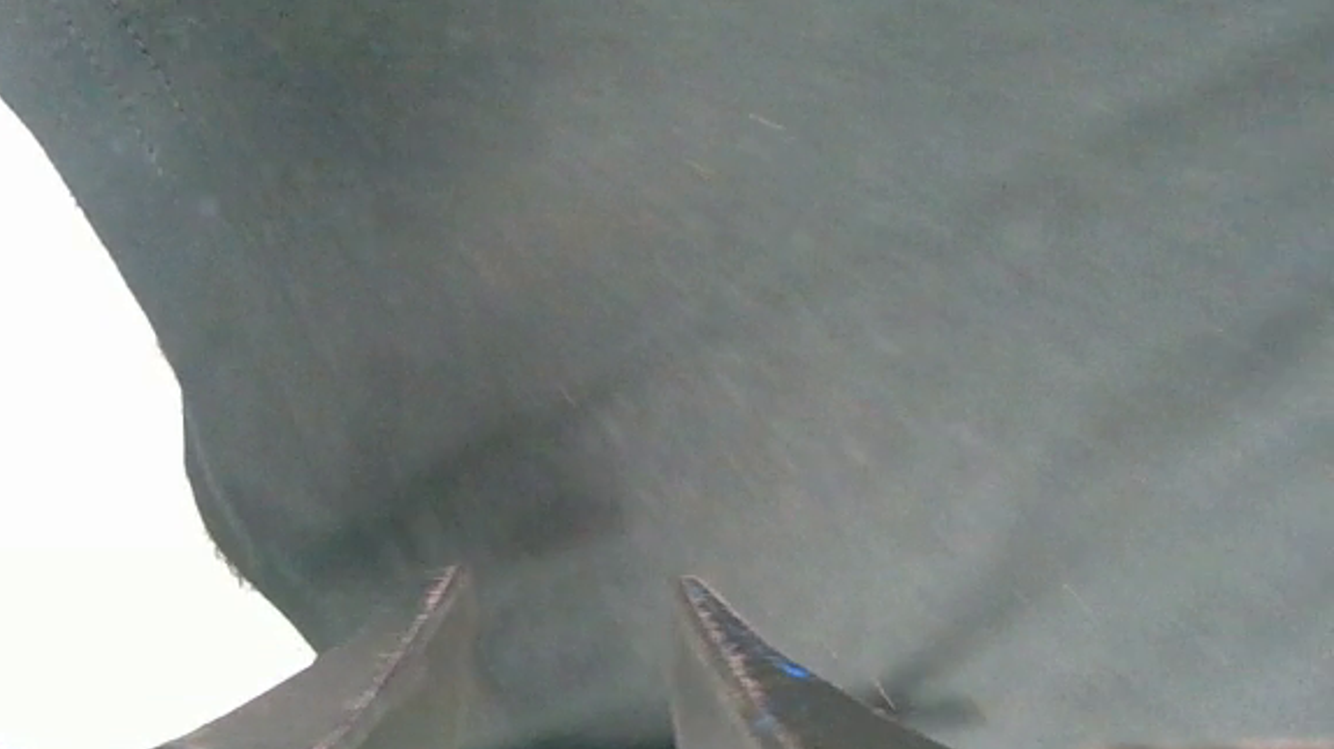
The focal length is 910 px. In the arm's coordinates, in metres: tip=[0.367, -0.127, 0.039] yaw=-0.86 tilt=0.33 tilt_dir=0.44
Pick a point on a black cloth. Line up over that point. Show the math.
Black cloth: at (857, 270)
Going straight down, the gripper lands at: (555, 514)
Offset right in the image ≈ 0.049 m
Offset up in the image ≈ 0.046 m
Image right, in the arm's axes = (cos(yaw), sin(yaw)) = (cos(-0.86), sin(-0.86)) = (0.652, -0.758)
Image up, in the arm's axes = (-sin(yaw), cos(yaw)) = (0.758, 0.652)
Move = offset right · image right + offset up · image up = 0.049 · (0.652, -0.758) + 0.046 · (0.758, 0.652) = (0.067, -0.007) m
New position = tip + move = (0.367, -0.127) + (0.067, -0.007) = (0.434, -0.134) m
Distance to move = √(0.067² + (-0.007)²) = 0.067 m
Already lined up (within 0.02 m)? 0.067 ≥ 0.02, so no
